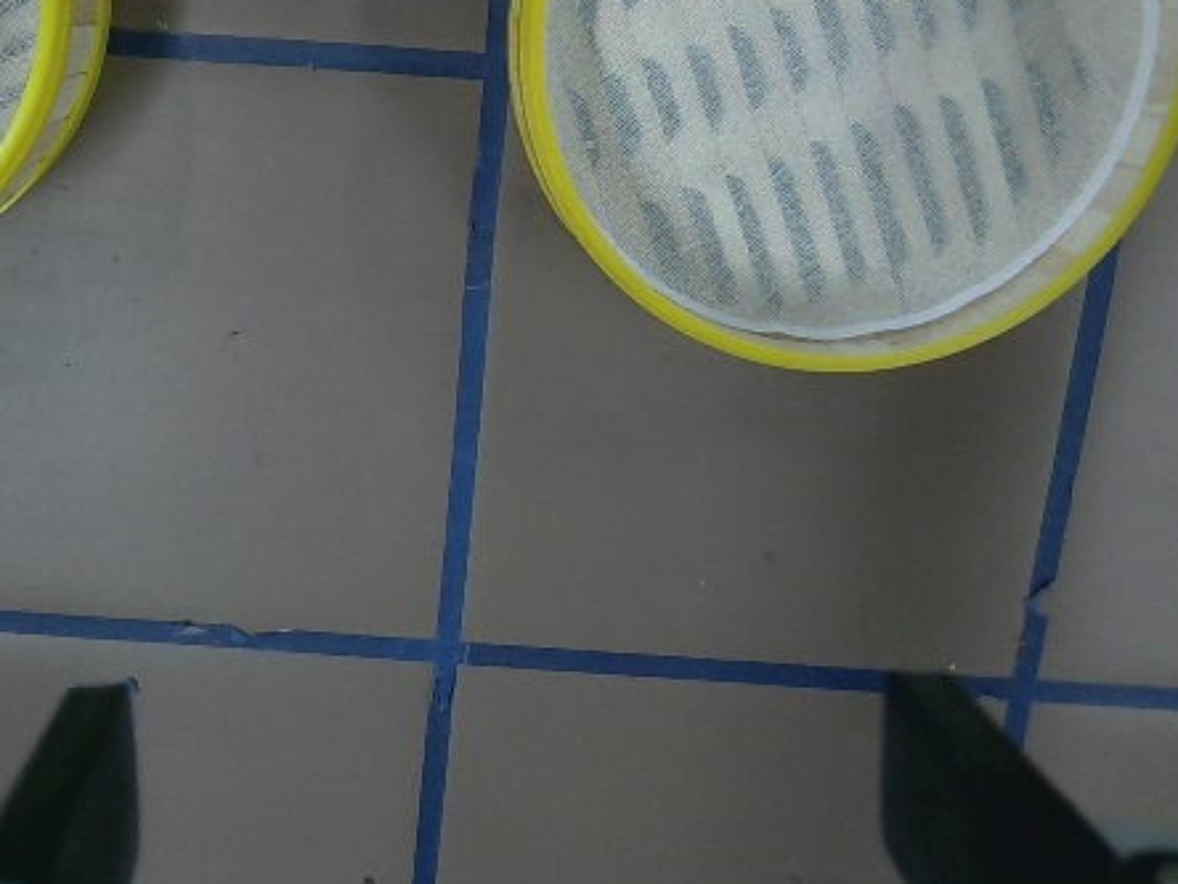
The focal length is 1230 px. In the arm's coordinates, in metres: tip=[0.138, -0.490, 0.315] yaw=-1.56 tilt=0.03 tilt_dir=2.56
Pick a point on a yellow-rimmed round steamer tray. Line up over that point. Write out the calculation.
Yellow-rimmed round steamer tray: pixel (860, 11)
Spot straight below the gripper: (457, 296)
Error right in the image ≈ 0.144 m
Error up in the image ≈ 0.103 m
Image right, in the arm's axes = (cos(yaw), sin(yaw)) = (cos(-1.56), sin(-1.56)) = (0.011, -1.000)
Image up, in the arm's axes = (-sin(yaw), cos(yaw)) = (1.000, 0.011)
Move = error right · image right + error up · image up = 0.144 · (0.011, -1.000) + 0.103 · (1.000, 0.011) = (0.105, -0.143) m
Goal = tip + move = (0.138, -0.490) + (0.105, -0.143) = (0.243, -0.633) m
Length of the move = √(0.105² + (-0.143)²) = 0.177 m
Already lined up (within 0.02 m)? 0.177 ≥ 0.02, so no
